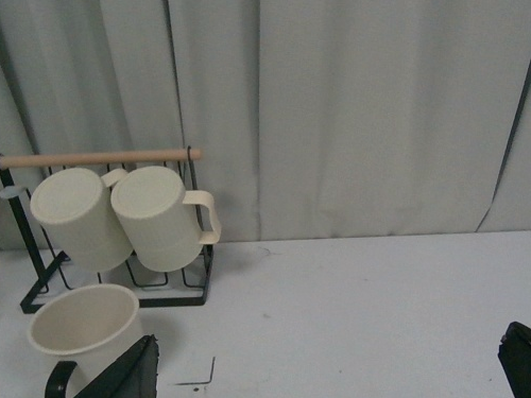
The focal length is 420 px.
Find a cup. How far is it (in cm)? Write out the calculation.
Pixel: (153, 206)
Edge pixels: (144, 167), (192, 260)
Apparent size = √((192 − 144)² + (260 − 167)²) = 105 px
Physical size ≈ 11.6 cm
Depth = focal length × physical size / apparent size = 420 × 11.6 / 105 = 46.4 cm
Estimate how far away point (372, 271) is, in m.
0.580
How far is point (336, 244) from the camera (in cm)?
64.3
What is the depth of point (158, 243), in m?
0.453
